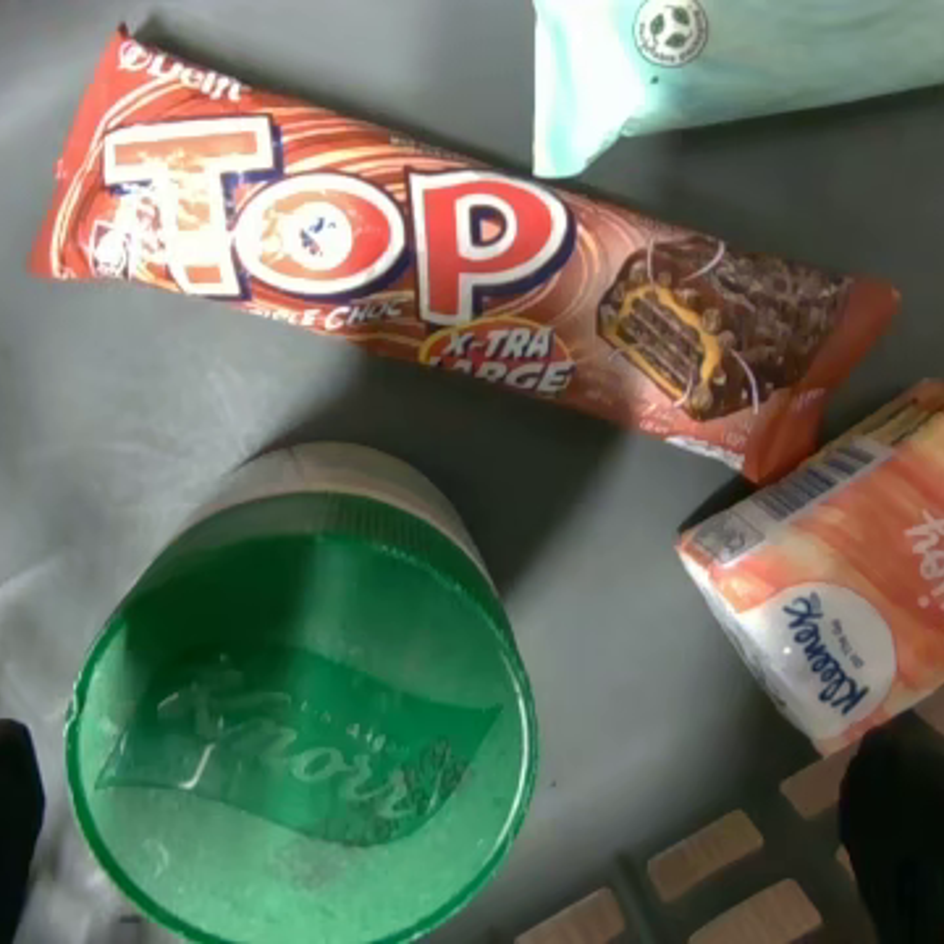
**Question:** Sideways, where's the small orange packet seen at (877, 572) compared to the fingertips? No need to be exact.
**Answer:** right 9 cm

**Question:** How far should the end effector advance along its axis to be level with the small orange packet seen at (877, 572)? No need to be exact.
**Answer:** around 8 cm

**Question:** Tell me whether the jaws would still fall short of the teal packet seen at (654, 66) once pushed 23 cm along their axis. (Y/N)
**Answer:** N

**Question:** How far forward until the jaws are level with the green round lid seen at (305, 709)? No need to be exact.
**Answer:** around 2 cm

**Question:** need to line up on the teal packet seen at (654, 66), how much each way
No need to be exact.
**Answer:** right 4 cm, up 7 cm

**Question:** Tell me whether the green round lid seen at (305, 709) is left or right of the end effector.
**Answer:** left

